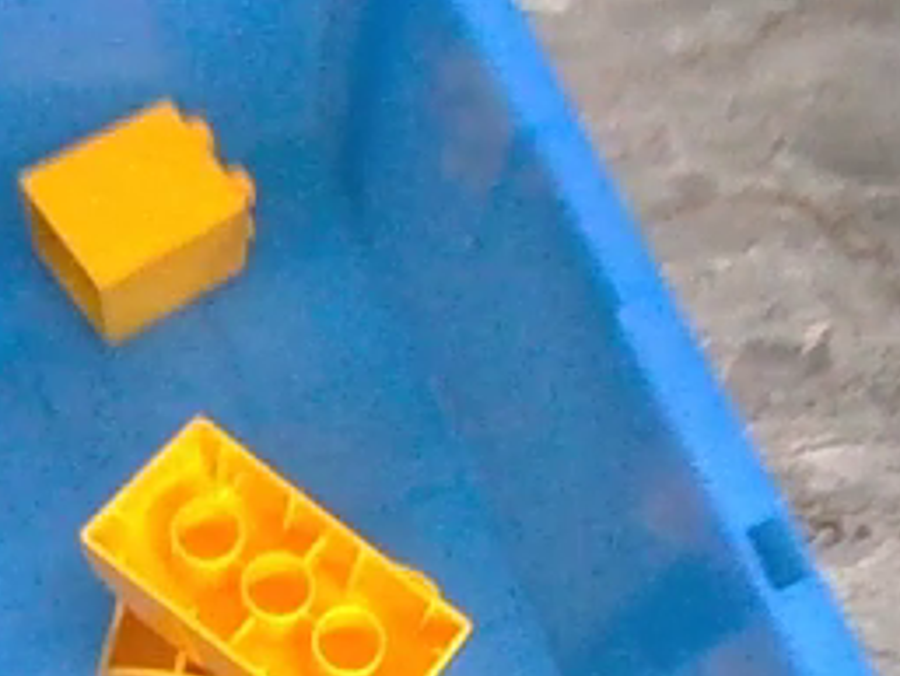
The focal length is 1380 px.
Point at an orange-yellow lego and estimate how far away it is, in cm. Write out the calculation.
Location: (292, 611)
Edges: (214, 672), (332, 515)
Apparent size = √((332 − 214)² + (672 − 515)²) = 196 px
Real size ≈ 3.3 cm
Depth = focal length × real size ÷ apparent size = 1380 × 3.3 ÷ 196 = 23.2 cm
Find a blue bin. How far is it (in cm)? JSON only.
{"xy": [439, 366], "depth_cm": 32.4}
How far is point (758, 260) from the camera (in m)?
0.37
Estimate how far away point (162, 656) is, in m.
0.26
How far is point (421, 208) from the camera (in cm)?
30.2
